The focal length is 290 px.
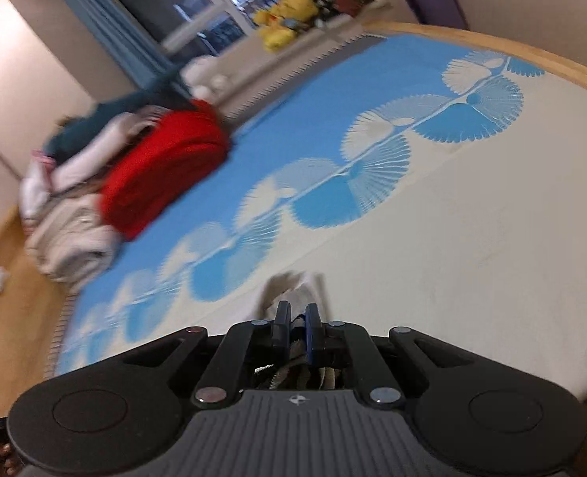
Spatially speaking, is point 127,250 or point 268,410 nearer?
point 268,410

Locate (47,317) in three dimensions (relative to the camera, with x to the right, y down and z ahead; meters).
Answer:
(-1.222, 0.386, 1.082)

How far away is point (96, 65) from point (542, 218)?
7.141 ft

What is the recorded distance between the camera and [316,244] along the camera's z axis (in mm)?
503

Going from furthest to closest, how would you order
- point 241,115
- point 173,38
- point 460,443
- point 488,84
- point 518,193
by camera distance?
point 173,38
point 241,115
point 488,84
point 518,193
point 460,443

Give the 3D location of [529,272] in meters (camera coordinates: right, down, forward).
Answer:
(0.265, 0.037, 0.260)

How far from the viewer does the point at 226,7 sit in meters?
1.744

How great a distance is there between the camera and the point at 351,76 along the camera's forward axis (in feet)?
3.101

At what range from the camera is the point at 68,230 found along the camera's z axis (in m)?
1.076

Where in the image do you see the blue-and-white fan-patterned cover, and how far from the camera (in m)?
[341, 180], 0.577 m

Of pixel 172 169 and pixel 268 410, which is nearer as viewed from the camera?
pixel 268 410

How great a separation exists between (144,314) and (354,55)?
1248mm

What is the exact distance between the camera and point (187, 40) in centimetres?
183.8

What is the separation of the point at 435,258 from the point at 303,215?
0.286m

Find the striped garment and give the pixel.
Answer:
(294, 374)

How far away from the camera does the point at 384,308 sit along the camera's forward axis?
34.9cm

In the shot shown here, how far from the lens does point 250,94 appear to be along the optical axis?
1.392 m

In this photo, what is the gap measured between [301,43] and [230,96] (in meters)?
0.461

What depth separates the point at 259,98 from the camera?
1390 mm
